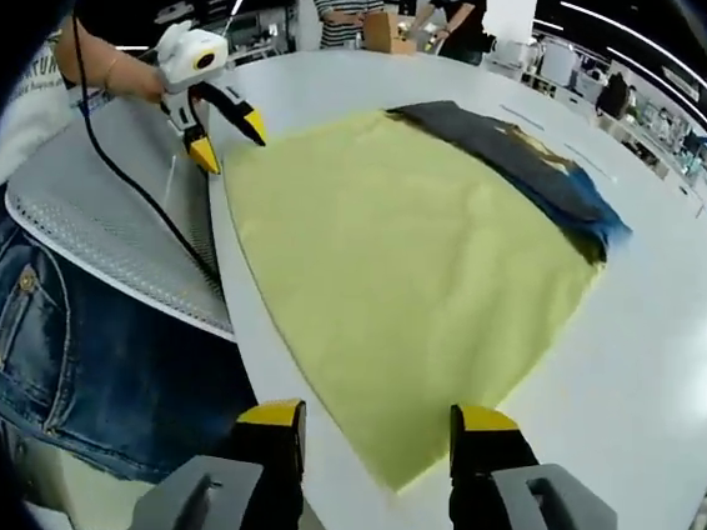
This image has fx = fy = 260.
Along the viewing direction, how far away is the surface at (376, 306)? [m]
Maybe 0.146 m.
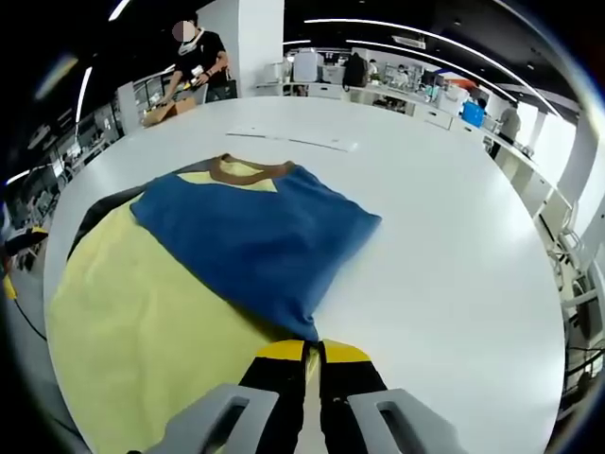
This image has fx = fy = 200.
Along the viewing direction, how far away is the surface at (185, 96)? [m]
Maybe 0.967 m.
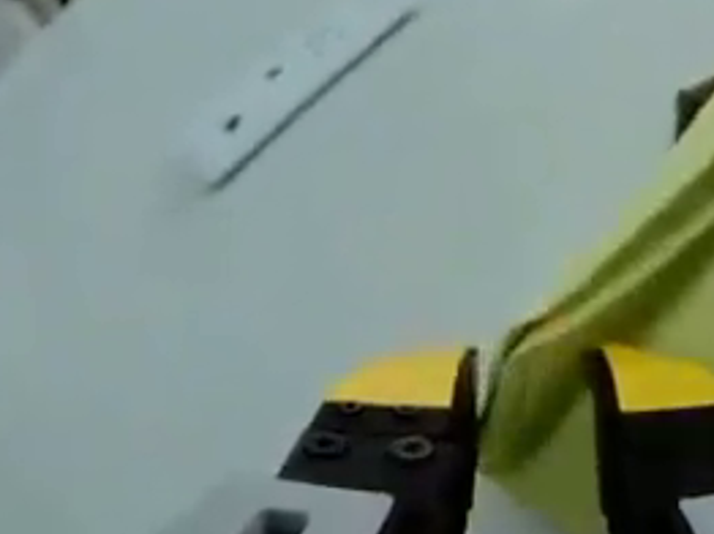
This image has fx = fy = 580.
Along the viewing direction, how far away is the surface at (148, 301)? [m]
Maybe 0.247 m.
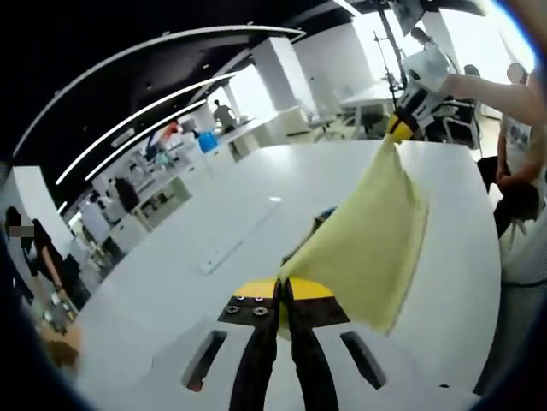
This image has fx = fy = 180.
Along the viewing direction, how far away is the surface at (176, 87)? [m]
Maybe 3.535 m.
